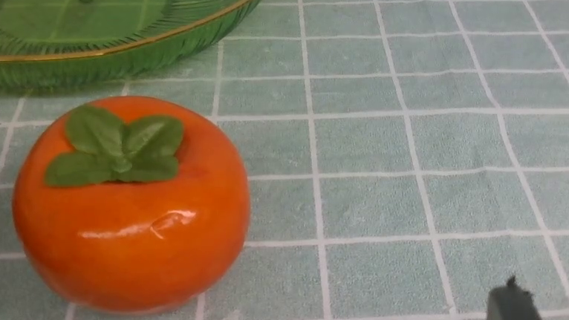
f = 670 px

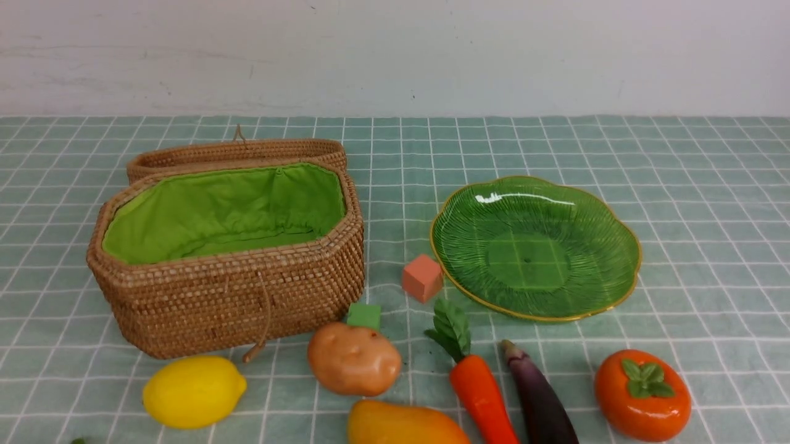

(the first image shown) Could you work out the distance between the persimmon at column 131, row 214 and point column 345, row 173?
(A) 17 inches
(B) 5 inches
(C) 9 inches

(B) 5 inches

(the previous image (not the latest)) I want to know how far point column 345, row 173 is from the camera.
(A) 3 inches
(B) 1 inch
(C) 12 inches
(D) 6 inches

(C) 12 inches

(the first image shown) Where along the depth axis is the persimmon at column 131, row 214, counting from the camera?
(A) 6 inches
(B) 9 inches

(B) 9 inches

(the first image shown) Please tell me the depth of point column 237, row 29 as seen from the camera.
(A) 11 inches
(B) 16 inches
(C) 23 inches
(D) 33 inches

(B) 16 inches

